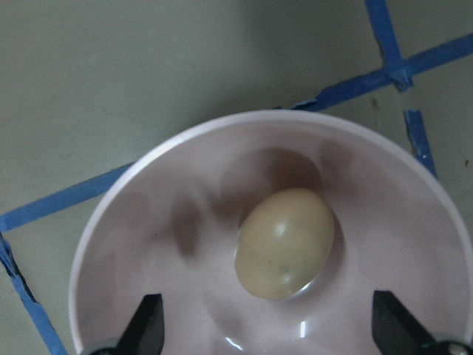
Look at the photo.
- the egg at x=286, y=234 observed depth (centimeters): 15.4
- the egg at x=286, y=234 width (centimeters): 5.7
